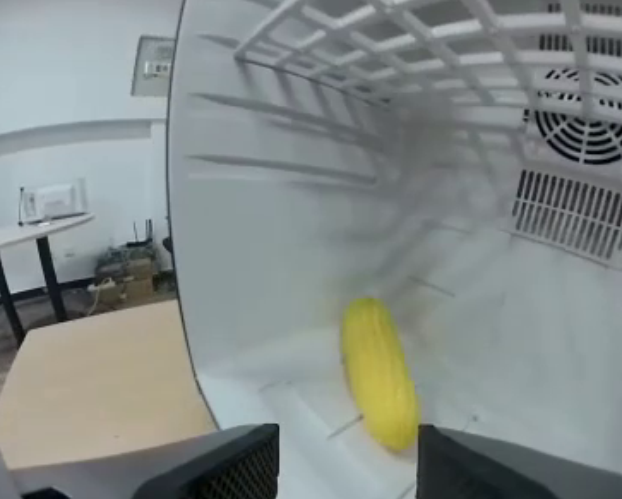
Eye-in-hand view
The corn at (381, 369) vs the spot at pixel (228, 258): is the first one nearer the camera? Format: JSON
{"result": true}
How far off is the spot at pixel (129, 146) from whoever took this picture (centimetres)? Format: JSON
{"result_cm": 217.7}
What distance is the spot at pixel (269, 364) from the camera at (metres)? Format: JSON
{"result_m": 0.226}
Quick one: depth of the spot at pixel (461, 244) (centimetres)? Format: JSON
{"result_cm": 21.2}
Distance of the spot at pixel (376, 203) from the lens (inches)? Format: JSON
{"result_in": 10.5}
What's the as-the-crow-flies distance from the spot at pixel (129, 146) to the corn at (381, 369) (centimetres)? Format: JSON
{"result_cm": 284.7}
